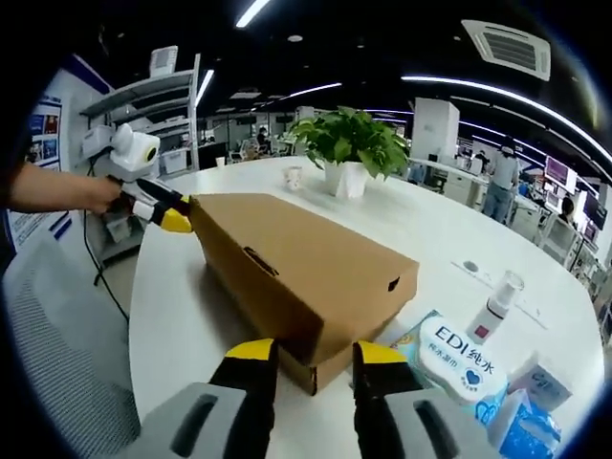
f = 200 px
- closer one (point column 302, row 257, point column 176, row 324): Point column 302, row 257.
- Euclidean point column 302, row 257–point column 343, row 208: 18.0 in.
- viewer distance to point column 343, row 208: 22.6 in.
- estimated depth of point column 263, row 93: 178.1 in.
